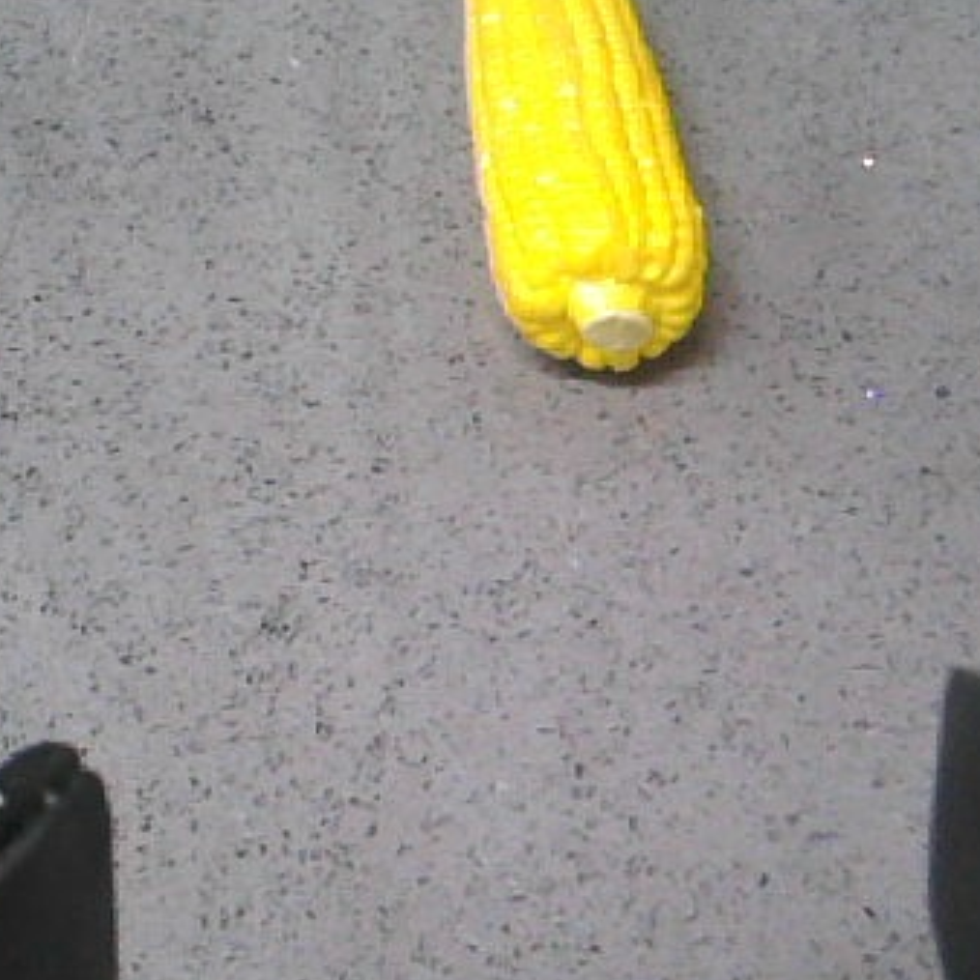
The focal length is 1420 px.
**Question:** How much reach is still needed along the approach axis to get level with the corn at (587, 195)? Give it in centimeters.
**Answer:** Still 22.0cm.

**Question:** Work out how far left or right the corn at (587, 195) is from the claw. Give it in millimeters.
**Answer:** Should be 14mm right.

